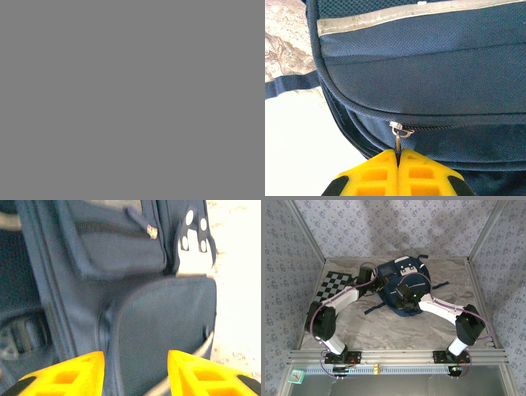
I need the actual distance from point (x=45, y=209) to point (x=247, y=281), not the on-screen one.
[1] 28.7 inches
[2] 14.2 inches
[3] 58.3 inches
[4] 118.4 inches
1
Looking at this photo, what's the depth of point (x=200, y=233)?
[1] 4.7 inches
[2] 10.0 inches
[3] 2.2 inches
[4] 1.1 inches
2
Would point (x=45, y=209) be farther from the viewpoint than point (x=123, y=241)?
[1] No
[2] Yes
1
Looking at this photo, is point (x=239, y=209) or point (x=256, y=248) farther from where the picture was taken?
[1] point (x=239, y=209)
[2] point (x=256, y=248)
2
Of point (x=77, y=350) and point (x=247, y=281), which sits deeper in the scene?
[1] point (x=247, y=281)
[2] point (x=77, y=350)
1
What is the direct line distance between point (x=256, y=248) and point (x=239, y=209)?
[1] 2.4 inches
[2] 5.0 inches
[3] 10.5 inches
3
How far is it from point (x=123, y=241) over to point (x=77, y=350)?
[1] 2.9 inches
[2] 4.6 inches
2
